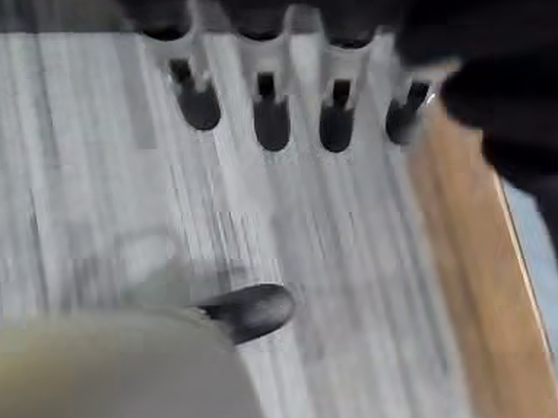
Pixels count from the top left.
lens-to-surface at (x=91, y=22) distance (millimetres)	744
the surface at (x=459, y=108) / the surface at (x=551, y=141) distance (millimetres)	18
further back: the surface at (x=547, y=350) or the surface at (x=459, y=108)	surface at (x=547, y=350)
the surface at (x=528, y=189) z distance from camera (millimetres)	75
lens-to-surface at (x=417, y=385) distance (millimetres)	658
